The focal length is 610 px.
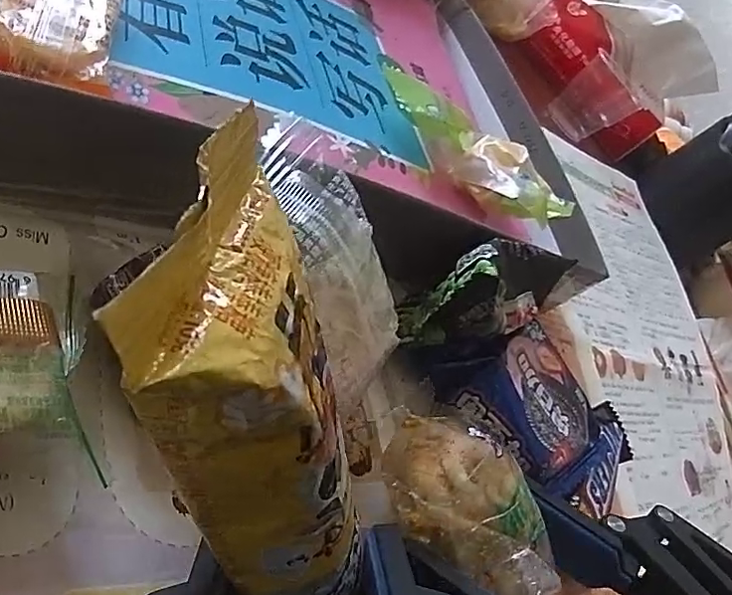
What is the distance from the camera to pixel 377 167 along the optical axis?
0.759 feet

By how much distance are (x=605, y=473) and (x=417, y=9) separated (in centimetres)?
28.1

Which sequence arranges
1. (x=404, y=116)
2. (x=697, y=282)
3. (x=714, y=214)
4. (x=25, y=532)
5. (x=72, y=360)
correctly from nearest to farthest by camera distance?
1. (x=25, y=532)
2. (x=72, y=360)
3. (x=404, y=116)
4. (x=714, y=214)
5. (x=697, y=282)

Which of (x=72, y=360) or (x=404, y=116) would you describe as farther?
(x=404, y=116)

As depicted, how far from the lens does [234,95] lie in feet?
0.64

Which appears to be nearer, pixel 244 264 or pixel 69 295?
pixel 244 264

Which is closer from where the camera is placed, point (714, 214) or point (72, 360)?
point (72, 360)

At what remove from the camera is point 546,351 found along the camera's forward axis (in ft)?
0.73

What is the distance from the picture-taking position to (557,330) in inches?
11.54

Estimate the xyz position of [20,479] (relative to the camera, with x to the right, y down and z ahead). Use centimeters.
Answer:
(-6.8, 3.4, 10.3)

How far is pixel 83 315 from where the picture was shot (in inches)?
5.11

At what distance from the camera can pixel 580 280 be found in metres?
0.25

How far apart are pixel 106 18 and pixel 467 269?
0.394ft

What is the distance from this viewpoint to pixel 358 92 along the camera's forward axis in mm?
256

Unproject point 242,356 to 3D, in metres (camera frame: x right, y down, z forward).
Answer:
(-0.013, 0.006, 0.063)

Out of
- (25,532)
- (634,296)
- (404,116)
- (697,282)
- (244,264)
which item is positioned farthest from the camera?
(697,282)

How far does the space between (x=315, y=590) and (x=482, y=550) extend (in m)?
0.06

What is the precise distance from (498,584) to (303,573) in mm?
68

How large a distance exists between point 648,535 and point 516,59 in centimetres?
48.0

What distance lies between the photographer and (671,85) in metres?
0.56

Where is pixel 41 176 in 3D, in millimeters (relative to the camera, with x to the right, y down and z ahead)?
(-75, -31, 129)

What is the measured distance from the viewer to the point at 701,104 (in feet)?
3.07

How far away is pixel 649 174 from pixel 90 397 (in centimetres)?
55.1
